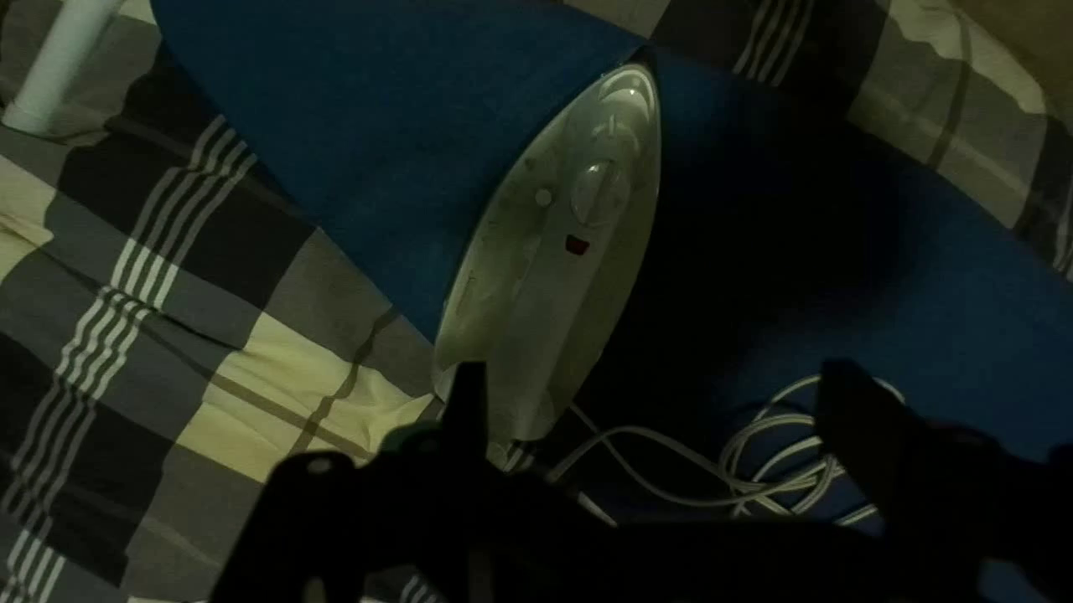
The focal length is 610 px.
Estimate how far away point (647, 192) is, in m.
0.41
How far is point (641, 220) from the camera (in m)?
0.42
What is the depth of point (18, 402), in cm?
44.4
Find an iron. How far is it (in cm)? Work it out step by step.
Location: (545, 268)
Edge pixels: (479, 218), (630, 293)
Size in the image = sqrt((630 - 479)^2 + (293 - 218)^2) = 169 px
Actual size ≈ 11.6 cm
Distance from the camera = focal length * actual size / size in the image = 610 * 11.6 / 169 = 41.9 cm
